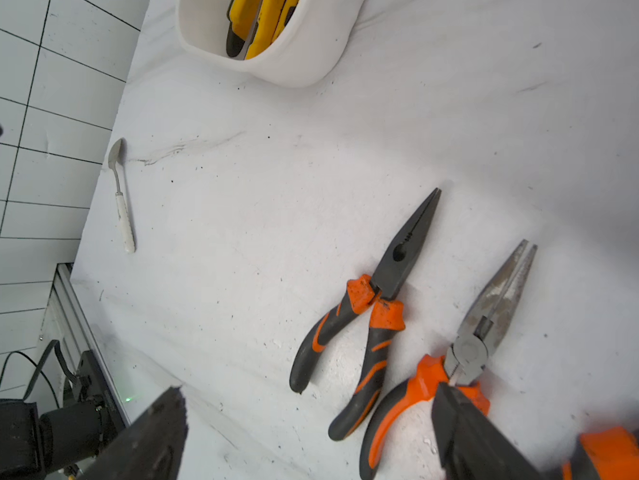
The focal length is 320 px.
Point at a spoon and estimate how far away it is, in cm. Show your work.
Position in the image: (124, 216)
Opposite edges: (114, 142), (126, 251)
Apparent size = sqrt((126 - 114)^2 + (251 - 142)^2) = 110 px
Real size ≈ 16.1 cm
Distance = focal length * real size / apparent size = 320 * 16.1 / 110 = 46.8 cm
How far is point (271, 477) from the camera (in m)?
0.257
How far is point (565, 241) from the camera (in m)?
0.160
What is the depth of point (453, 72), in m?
0.200
